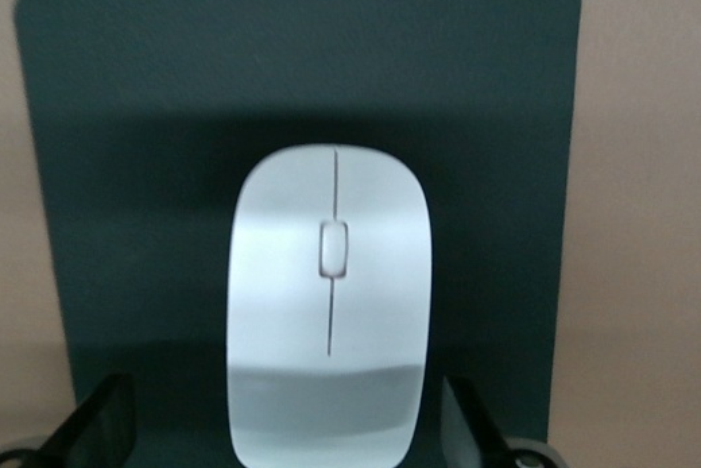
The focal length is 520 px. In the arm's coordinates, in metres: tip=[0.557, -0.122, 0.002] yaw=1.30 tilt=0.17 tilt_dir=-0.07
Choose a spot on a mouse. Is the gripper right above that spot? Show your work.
Mouse: pixel (332, 228)
Spot straight below the gripper: (289, 388)
Error right in the image ≈ 0.014 m
Error up in the image ≈ 0.055 m
Image right, in the arm's axes = (cos(yaw), sin(yaw)) = (cos(1.30), sin(1.30)) = (0.267, 0.964)
Image up, in the arm's axes = (-sin(yaw), cos(yaw)) = (-0.964, 0.267)
Move = error right × image right + error up × image up = 0.014 × (0.267, 0.964) + 0.055 × (-0.964, 0.267) = (-0.049, 0.028) m
New position = tip + move = (0.557, -0.122) + (-0.049, 0.028) = (0.508, -0.094) m
Length of the move = √((-0.049)² + 0.028²) = 0.056 m
Lined up (within 0.02 m)? 0.056 ≥ 0.02, so no
